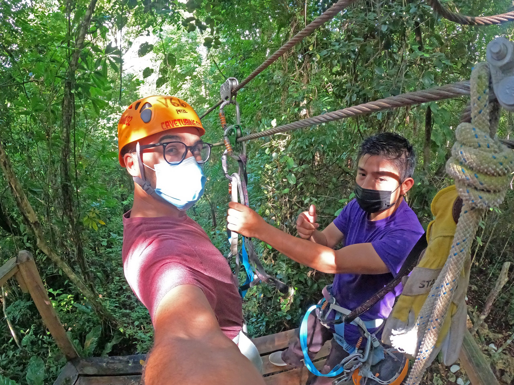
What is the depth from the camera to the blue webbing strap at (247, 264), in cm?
136.5
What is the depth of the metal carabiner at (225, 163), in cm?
129.0
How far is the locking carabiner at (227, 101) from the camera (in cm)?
139.1
